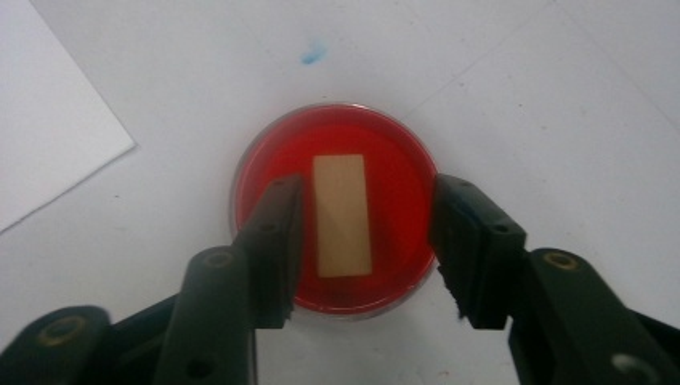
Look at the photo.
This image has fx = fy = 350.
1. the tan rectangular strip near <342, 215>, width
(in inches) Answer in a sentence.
A gripper closing on the tan rectangular strip near <342, 215> needs an opening of about 0.5 in.
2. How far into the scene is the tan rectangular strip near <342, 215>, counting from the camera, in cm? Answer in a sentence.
From where the picture was taken, the tan rectangular strip near <342, 215> is about 8.7 cm away.
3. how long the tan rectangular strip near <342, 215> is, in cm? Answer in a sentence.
Taking its longest dimension, the tan rectangular strip near <342, 215> measures about 3.1 cm.
